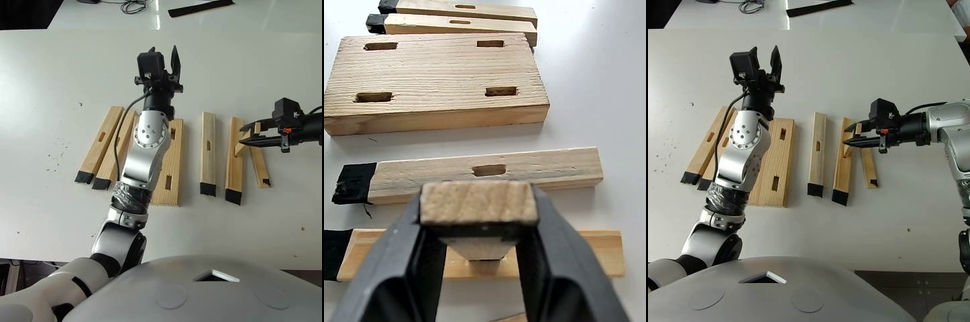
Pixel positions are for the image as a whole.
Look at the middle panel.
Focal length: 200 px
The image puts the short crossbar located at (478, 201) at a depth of 6 centimetres.
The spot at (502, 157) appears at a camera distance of 18 centimetres.
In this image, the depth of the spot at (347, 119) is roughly 20 centimetres.
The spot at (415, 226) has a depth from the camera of 7 centimetres.
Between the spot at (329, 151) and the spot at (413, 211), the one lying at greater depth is the spot at (329, 151).
